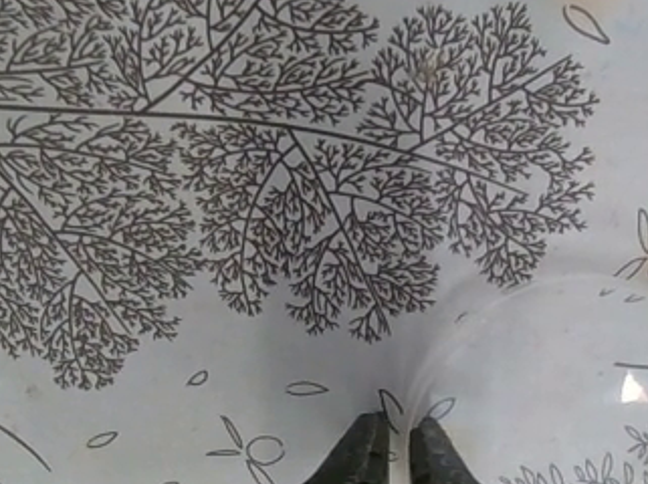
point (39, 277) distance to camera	5.3 in
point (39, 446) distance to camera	5.7 in
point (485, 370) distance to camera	5.8 in
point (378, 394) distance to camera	5.7 in
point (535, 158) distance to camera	5.3 in
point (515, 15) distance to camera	5.0 in
